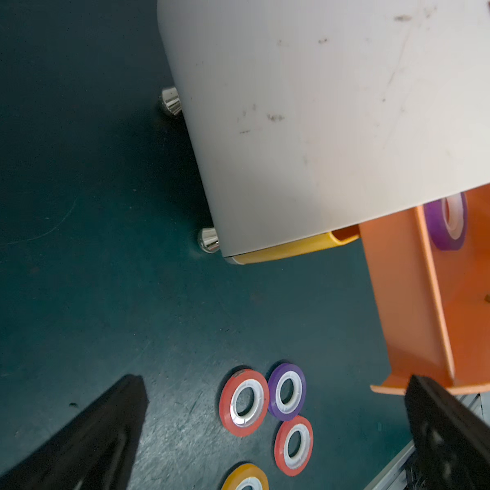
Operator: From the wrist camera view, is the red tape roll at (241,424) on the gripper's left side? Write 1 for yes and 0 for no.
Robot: 1
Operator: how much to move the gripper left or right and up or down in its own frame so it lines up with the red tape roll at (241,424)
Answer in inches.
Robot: 1.3 in left; 7.0 in down.
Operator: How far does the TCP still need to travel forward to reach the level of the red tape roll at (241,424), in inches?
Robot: 3.8 in forward.
